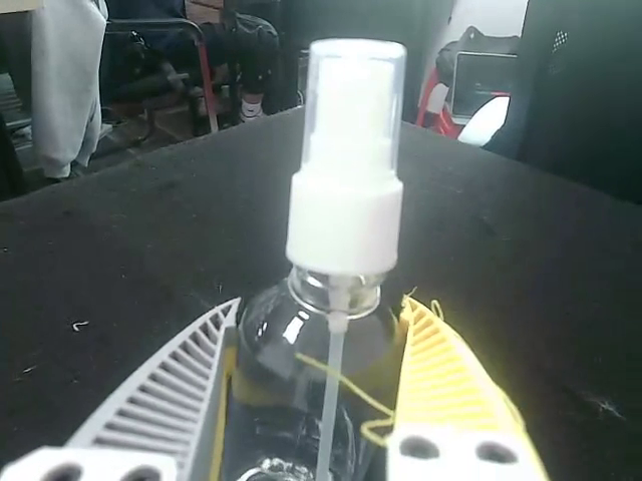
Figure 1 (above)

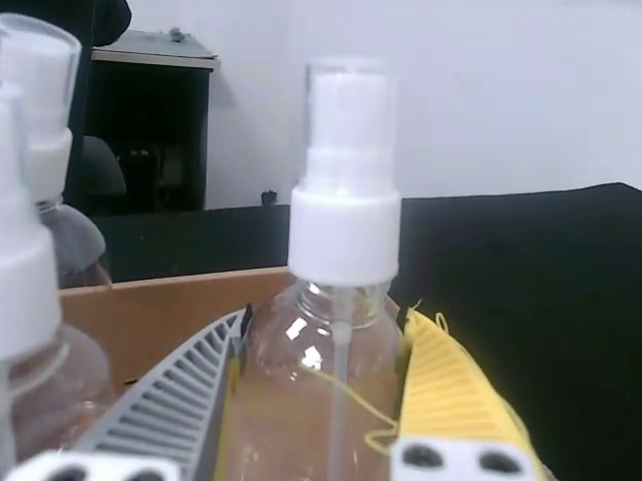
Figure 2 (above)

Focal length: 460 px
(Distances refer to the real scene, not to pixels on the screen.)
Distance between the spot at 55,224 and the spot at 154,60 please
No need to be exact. 144 cm.
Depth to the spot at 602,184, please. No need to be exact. 62 cm.
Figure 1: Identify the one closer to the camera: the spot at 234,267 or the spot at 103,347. The spot at 103,347.
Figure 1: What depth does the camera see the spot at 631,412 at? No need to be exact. 21 cm.
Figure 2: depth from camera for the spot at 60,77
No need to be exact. 11 cm.
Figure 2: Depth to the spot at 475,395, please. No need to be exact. 9 cm.
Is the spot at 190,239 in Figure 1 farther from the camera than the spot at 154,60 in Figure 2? No.
